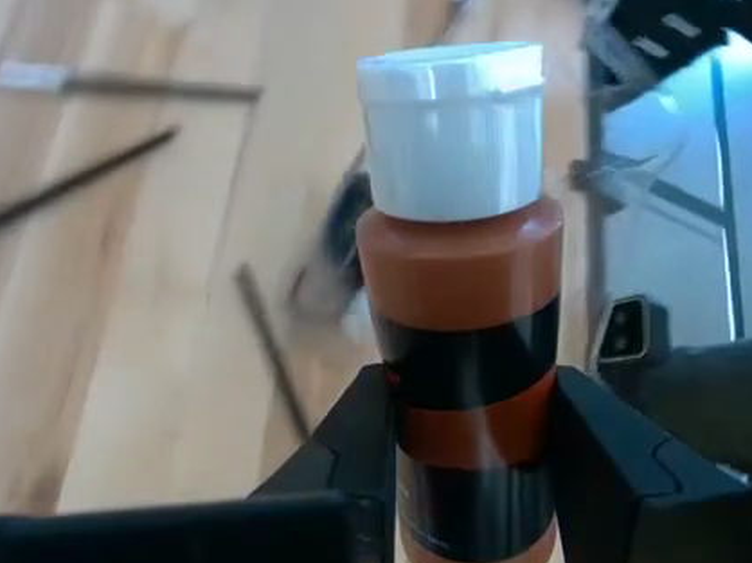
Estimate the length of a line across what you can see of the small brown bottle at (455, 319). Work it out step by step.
Real size ~ 2.9 cm
Edges: (375, 319), (558, 319)
Size in the image = 558 - 375 = 183 px
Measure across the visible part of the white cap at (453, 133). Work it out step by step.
Real size ~ 2.5 cm
Edges: (367, 139), (541, 127)
Size in the image = sqrt((541 - 367)**2 + (139 - 127)**2) = 174 px
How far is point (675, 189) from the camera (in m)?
1.967
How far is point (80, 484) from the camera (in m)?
0.261
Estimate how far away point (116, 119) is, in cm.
30.6
